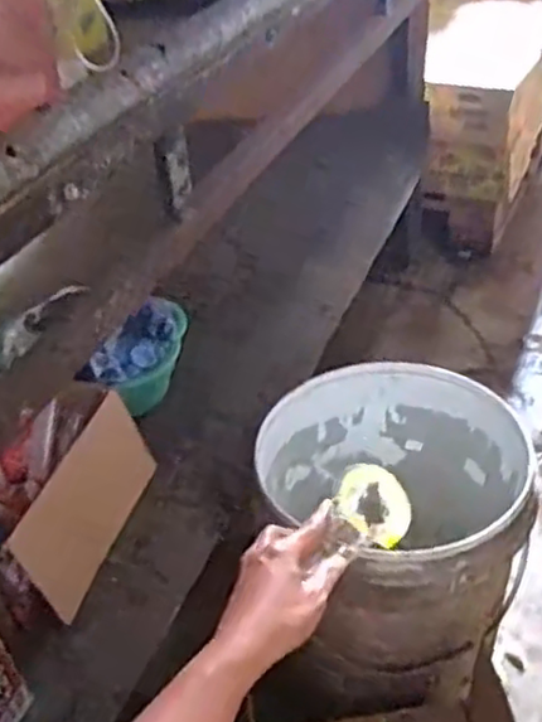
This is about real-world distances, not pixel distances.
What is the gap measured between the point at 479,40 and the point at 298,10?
124.6 centimetres

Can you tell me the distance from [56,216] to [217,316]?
0.672 meters

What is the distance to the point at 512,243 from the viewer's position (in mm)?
1894

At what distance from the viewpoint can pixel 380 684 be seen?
87.1cm

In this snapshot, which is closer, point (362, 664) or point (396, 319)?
point (362, 664)

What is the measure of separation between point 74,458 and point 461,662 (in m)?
0.461

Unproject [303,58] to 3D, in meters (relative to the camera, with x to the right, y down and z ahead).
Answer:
(0.042, -0.384, 1.042)

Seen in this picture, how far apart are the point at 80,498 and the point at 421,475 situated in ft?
1.485

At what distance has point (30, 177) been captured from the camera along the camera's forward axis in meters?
0.551

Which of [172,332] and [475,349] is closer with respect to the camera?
[172,332]

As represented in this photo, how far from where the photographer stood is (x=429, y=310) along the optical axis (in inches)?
67.97

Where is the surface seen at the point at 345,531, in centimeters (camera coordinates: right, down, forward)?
(6.2, 13.9, 67.0)

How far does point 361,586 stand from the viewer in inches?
34.30

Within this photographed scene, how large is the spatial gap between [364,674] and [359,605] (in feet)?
0.243

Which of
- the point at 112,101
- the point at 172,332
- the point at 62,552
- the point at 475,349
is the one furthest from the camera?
the point at 475,349

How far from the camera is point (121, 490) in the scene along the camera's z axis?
89.5cm

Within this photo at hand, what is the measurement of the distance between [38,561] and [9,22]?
468 mm

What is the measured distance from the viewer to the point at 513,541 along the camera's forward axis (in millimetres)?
813

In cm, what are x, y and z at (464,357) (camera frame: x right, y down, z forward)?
(40.4, -0.8, 169.7)

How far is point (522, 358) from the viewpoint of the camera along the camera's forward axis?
5.091ft

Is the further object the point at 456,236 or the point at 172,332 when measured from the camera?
the point at 456,236

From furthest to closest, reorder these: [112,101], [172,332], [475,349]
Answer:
[475,349], [172,332], [112,101]

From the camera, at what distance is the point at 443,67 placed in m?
2.061
